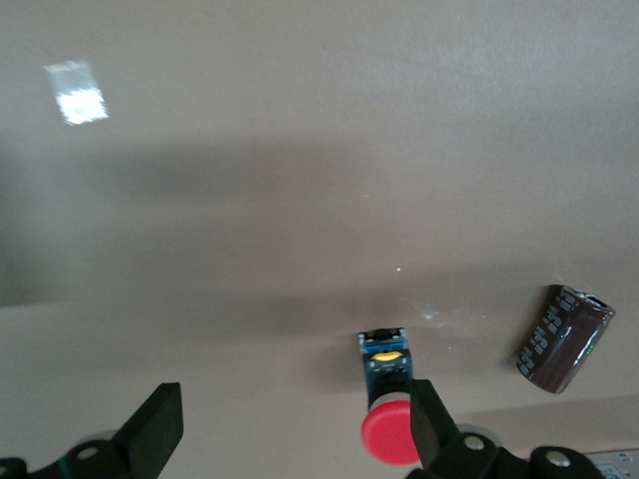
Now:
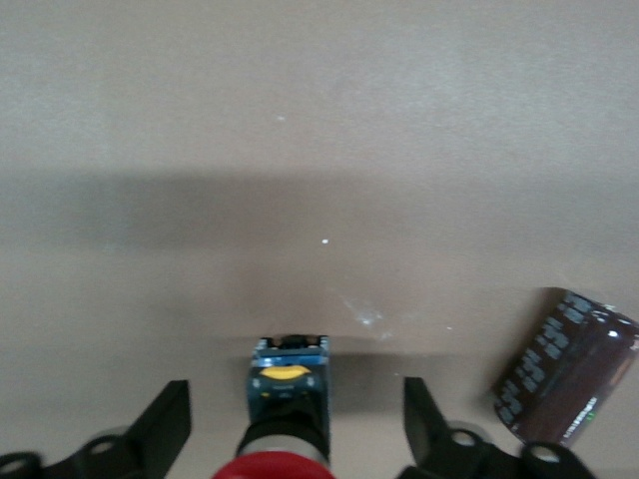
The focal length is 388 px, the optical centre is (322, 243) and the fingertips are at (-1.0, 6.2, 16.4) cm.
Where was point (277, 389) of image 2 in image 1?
[384, 366]
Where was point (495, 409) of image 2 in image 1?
[517, 366]
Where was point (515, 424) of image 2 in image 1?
[530, 375]
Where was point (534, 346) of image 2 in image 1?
[541, 324]
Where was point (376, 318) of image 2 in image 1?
[435, 314]
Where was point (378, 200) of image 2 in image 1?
[432, 240]
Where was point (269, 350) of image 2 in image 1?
[369, 342]
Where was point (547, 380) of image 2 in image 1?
[549, 346]
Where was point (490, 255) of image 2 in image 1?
[508, 268]
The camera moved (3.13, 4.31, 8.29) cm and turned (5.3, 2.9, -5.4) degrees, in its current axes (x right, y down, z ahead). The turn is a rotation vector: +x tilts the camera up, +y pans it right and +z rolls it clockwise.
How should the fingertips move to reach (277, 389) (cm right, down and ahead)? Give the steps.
Match in image 1: (384, 366)
Lens distortion: small
Without the rotation = (384, 366) rotated by (-5.3, -2.9, 5.4) degrees = (352, 410)
Disparity in x = 352 - 277 = 75 px
Pixels from centre = 352 - 322 = 30 px
Depth = (focal length * move right - pixels from centre * move ahead) / disparity = (388 * 3.13 - 30 * 8.29) / 75 = (1214.44 - 248.7) / 75 = 965.74 / 75 = 12.9 cm
Right of the camera = (x - centre x) * depth / focal length = (277 - 322) * 12.9 / 388 = -1.5 cm
Down from the camera = (y - centre y) * depth / focal length = (389 - 243) * 12.9 / 388 = 4.9 cm
Offset = (right, down, depth) - fingertips = (-1.5, 4.9, 12.9) - (-1.0, 6.2, 16.4) = (-0.5, -1.3, -3.5) cm
If I closed now, would that point be between the fingertips? maybe
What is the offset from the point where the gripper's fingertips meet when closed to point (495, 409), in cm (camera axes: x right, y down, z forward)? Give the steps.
Match in image 1: (517, 366)
Lens distortion: small
Without the rotation = (517, 366) rotated by (-5.3, -2.9, 5.4) degrees = (485, 421)
Disparity in y = 421 - 409 = 12 px
Pixels from centre = 421 - 243 = 178 px
Depth = (focal length * move down - pixels from centre * move ahead) / disparity = (388 * 4.31 - 178 * 8.29) / 12 = (1672.28 - 1475.62) / 12 = 196.66 / 12 = 16.4 cm
Right of the camera = (x - centre x) * depth / focal length = (495 - 322) * 16.4 / 388 = 7.3 cm
Down from the camera = (y - centre y) * depth / focal length = (409 - 243) * 16.4 / 388 = 7.0 cm
Offset = (right, down, depth) - fingertips = (7.3, 7.0, 16.4) - (-1.0, 6.2, 16.4) = (8.3, 0.8, 0.0) cm
If I closed now, would that point be between the fingertips? no
